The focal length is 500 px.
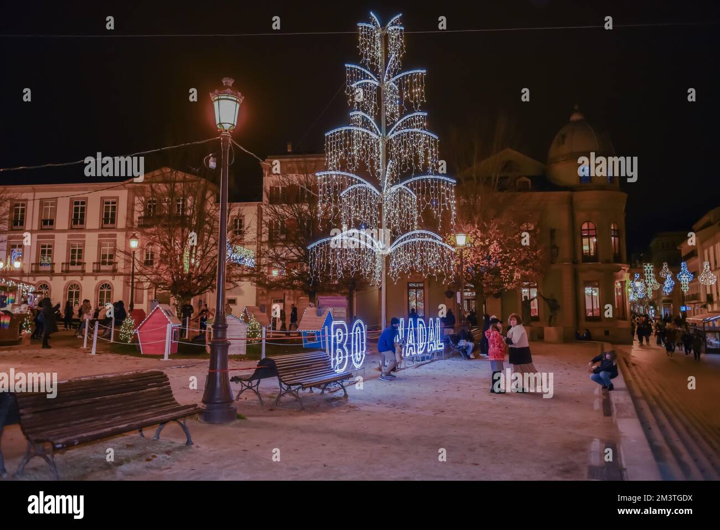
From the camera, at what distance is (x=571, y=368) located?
53.9 ft

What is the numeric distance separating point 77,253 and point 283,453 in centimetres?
4594

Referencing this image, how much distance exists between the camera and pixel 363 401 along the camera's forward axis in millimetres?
10109

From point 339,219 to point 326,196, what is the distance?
11.7 feet

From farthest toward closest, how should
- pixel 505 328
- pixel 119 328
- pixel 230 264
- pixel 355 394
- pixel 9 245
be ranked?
1. pixel 9 245
2. pixel 505 328
3. pixel 230 264
4. pixel 119 328
5. pixel 355 394

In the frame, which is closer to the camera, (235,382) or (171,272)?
(235,382)

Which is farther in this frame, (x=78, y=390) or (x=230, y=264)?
(x=230, y=264)

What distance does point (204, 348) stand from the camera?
18578mm

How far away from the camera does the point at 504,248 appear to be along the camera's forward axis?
88.2ft

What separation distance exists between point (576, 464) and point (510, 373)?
19.1 feet

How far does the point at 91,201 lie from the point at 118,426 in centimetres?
4541

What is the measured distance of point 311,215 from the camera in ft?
95.2

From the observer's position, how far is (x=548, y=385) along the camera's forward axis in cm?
1221

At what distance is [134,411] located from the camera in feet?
20.1

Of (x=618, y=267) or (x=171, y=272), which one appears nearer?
(x=171, y=272)

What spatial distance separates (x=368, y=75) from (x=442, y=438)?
40.7ft

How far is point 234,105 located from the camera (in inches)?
339

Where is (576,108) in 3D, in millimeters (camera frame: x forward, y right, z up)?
(37938, 16264, 11745)

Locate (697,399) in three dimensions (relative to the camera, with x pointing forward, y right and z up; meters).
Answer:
(12.33, 8.25, -3.29)

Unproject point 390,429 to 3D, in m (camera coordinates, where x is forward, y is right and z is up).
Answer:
(7.66, 0.46, -2.50)

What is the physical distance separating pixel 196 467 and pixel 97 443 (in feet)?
5.96

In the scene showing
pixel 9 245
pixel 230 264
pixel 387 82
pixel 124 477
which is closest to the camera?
pixel 124 477
